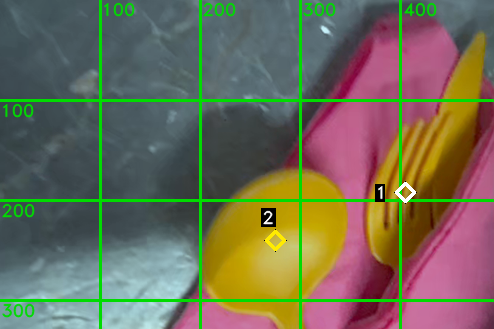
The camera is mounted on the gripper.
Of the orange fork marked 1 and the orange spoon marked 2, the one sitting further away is the orange fork.
